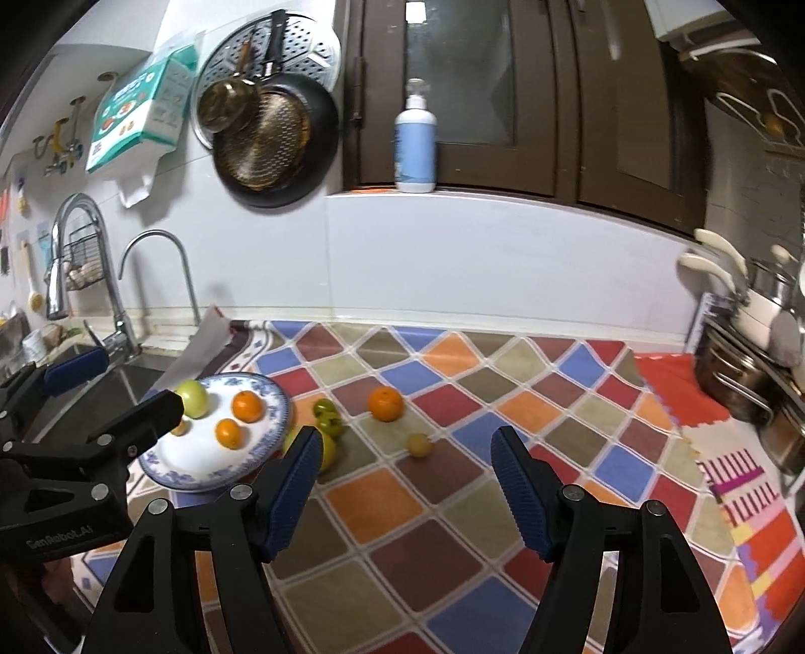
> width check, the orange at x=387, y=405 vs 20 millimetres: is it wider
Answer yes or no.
yes
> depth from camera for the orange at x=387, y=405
34.9 centimetres
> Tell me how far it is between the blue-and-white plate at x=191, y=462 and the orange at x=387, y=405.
24.3 centimetres
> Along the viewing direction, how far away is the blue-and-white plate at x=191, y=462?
27.1 centimetres
